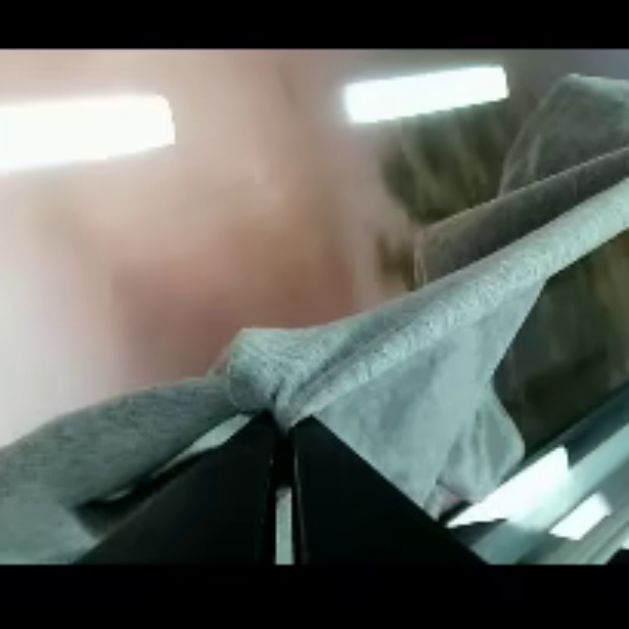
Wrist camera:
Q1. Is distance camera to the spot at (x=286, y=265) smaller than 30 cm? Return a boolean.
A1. False

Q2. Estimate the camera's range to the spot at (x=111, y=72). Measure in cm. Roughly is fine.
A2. 43 cm

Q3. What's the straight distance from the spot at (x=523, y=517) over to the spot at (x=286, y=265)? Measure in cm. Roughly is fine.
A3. 35 cm

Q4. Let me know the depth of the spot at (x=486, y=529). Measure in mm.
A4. 657 mm

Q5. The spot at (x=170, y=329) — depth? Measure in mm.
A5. 456 mm

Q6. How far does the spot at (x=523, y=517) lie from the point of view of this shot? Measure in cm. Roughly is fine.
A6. 69 cm

